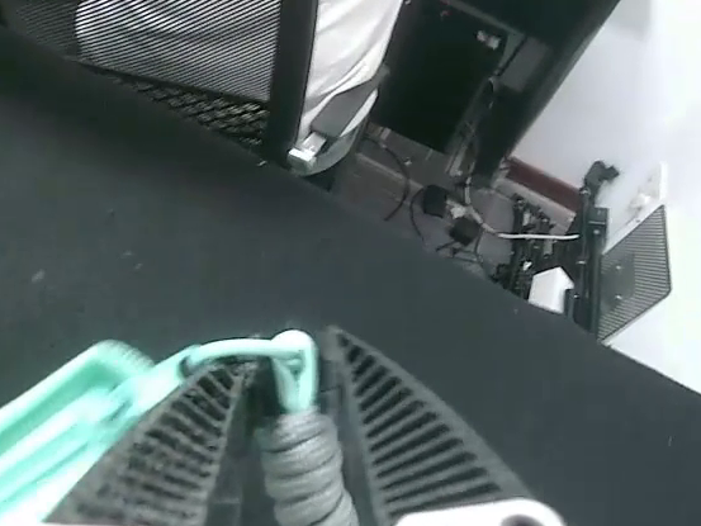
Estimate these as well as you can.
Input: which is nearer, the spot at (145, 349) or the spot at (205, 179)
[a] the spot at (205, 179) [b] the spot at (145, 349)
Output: b
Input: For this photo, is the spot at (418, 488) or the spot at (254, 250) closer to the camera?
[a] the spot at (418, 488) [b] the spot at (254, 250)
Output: a
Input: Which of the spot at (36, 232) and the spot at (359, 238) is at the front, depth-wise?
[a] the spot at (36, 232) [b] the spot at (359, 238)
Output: a
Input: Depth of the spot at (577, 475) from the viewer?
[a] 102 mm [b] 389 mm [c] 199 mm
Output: b
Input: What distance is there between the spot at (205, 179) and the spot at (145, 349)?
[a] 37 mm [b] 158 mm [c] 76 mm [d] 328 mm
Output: b
